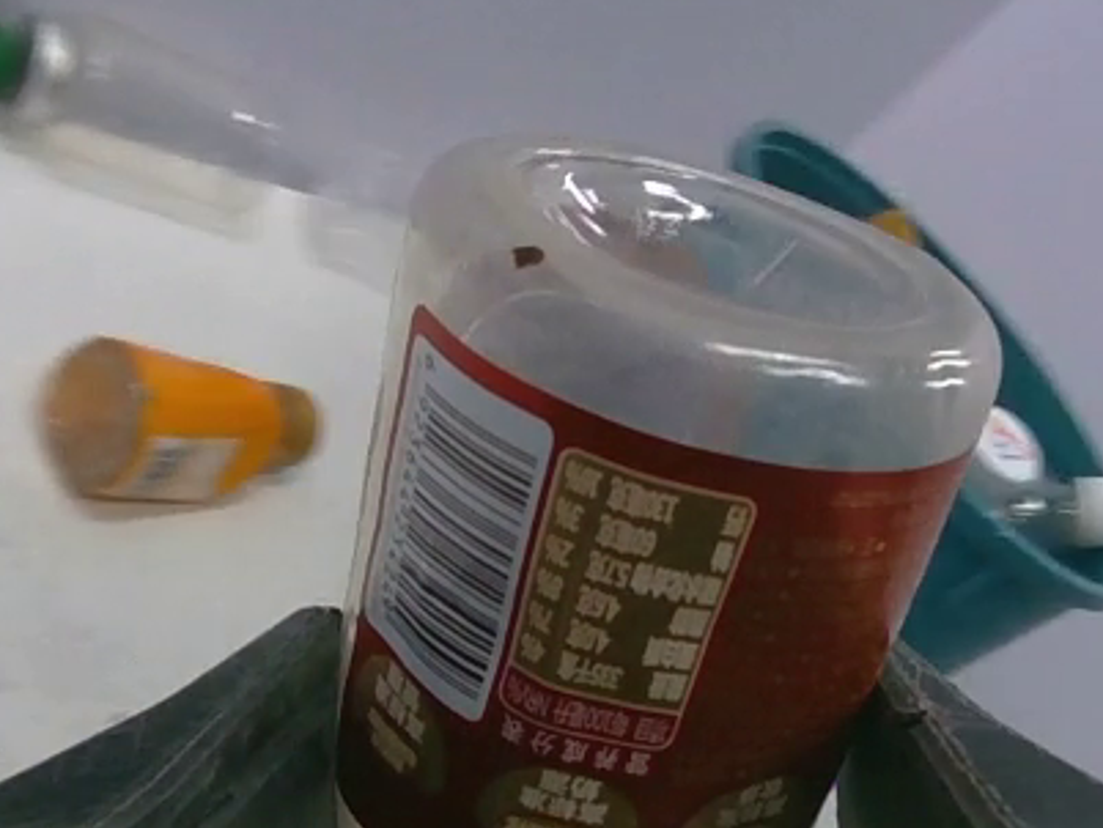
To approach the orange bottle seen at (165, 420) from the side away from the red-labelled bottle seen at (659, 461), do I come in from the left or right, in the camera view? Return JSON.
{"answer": "left"}
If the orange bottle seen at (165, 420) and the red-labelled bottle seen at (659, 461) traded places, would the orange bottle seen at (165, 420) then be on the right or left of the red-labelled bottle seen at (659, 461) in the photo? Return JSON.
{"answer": "right"}
